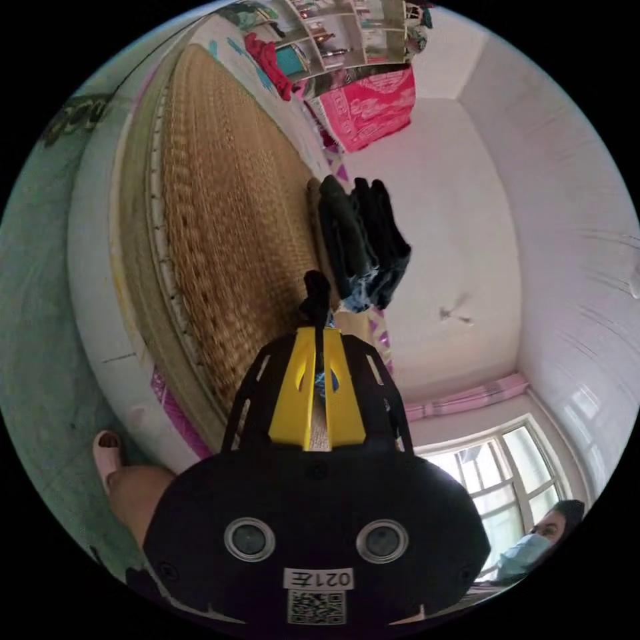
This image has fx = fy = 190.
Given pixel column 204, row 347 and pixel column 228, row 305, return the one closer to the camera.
Pixel column 204, row 347.
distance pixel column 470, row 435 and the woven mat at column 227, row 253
About 3.405 m.
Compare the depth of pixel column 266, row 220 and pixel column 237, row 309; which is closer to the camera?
Pixel column 237, row 309.
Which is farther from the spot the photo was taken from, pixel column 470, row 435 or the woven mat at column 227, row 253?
Pixel column 470, row 435.
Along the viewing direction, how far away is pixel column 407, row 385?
About 2.954 m.
